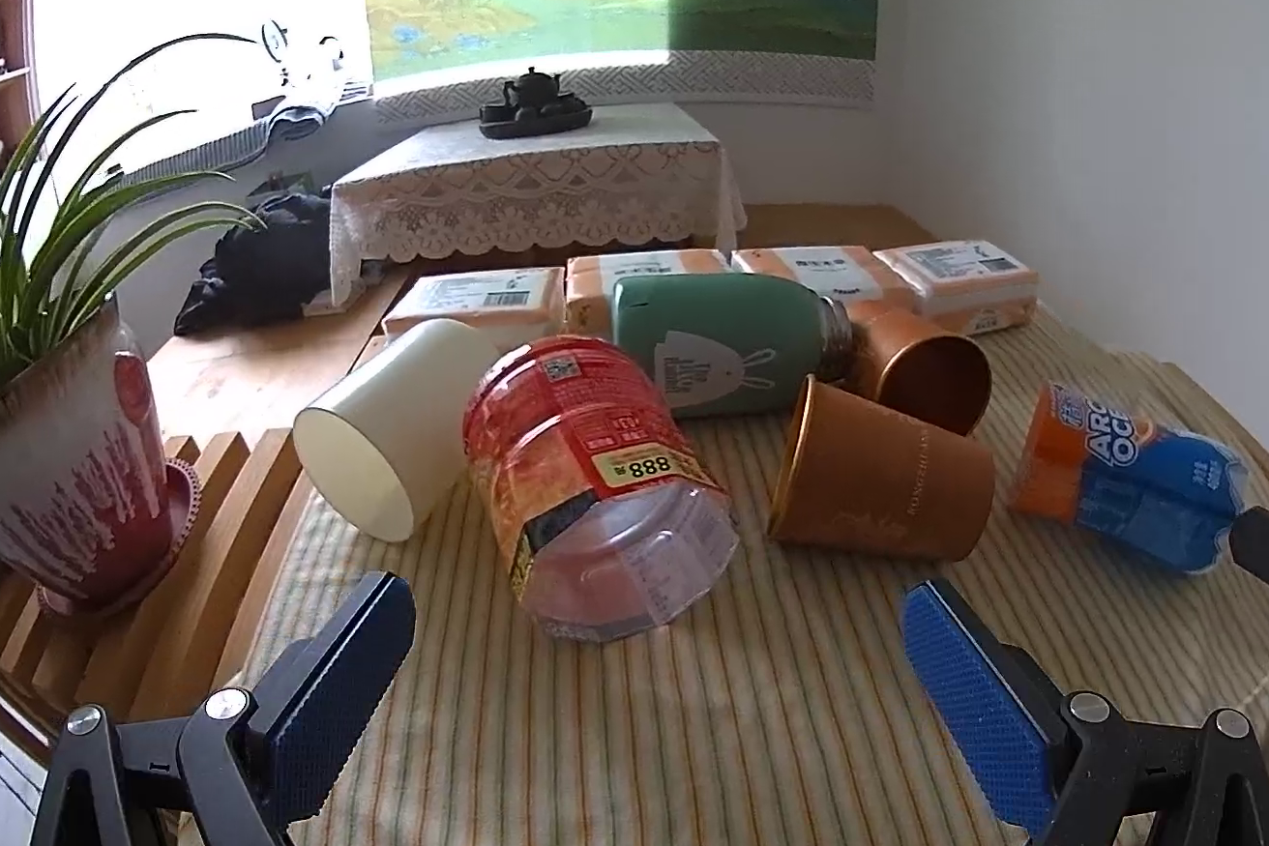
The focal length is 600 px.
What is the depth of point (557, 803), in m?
0.160
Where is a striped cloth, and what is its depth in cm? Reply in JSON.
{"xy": [740, 791], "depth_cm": 16.4}
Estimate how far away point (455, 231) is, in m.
1.002
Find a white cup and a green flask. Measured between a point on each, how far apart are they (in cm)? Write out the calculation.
White cup: at (379, 442), depth: about 21.9 cm
Green flask: at (723, 341), depth: about 28.9 cm
Offset across the image: about 15.0 cm
Depth offset = 28.9 - 21.9 = 7.0 cm
Distance = sqrt(offset across the image^2 + depth offset^2) = sqrt(15.0^2 + 7.0^2) = 16.6 cm
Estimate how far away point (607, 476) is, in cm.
17.9
